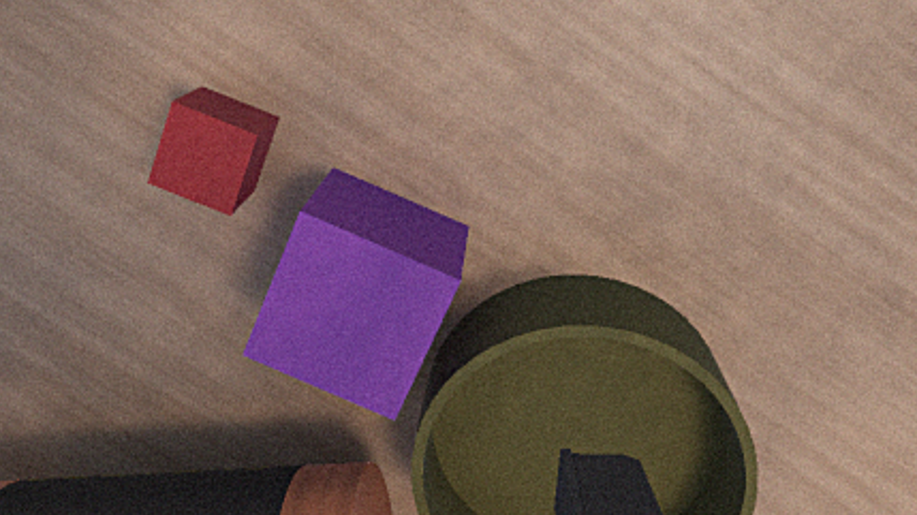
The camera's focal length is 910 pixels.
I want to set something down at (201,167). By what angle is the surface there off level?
0°
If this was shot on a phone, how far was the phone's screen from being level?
20°
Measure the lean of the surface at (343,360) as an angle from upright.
90°
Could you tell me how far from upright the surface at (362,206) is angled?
0°
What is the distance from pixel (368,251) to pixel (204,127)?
4.3 centimeters
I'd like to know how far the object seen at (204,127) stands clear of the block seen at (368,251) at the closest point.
1.4 centimeters
